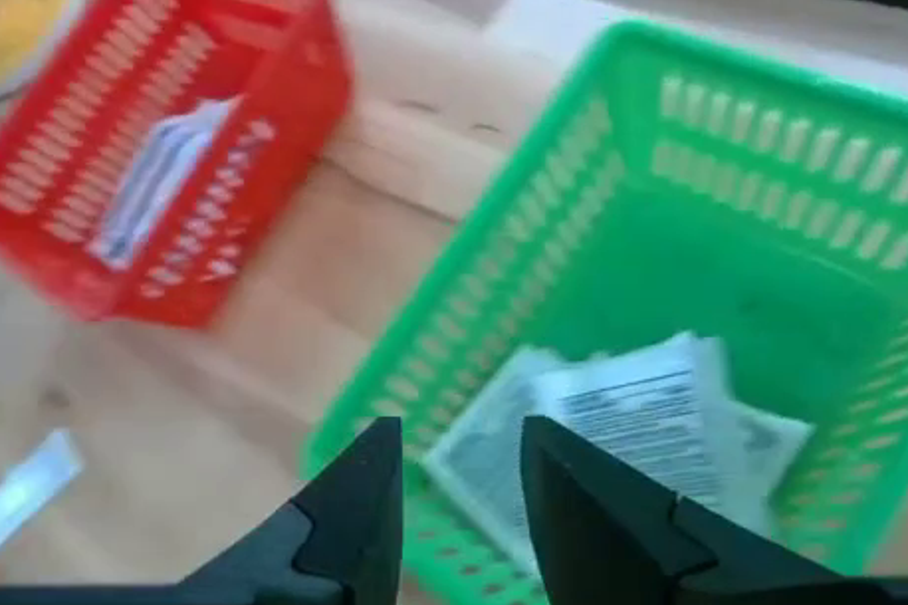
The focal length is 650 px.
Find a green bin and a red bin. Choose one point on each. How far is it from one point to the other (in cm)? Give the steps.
Green bin: pixel (764, 207), depth: about 19.1 cm
Red bin: pixel (169, 48), depth: about 29.5 cm
Offset across the image: about 23.6 cm
Depth offset = 29.5 - 19.1 = 10.4 cm
Distance = sqrt(offset across the image^2 + depth offset^2) = sqrt(23.6^2 + 10.4^2) = 25.8 cm
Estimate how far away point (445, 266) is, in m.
0.169
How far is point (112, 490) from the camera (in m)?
0.253
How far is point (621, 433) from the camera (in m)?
0.174
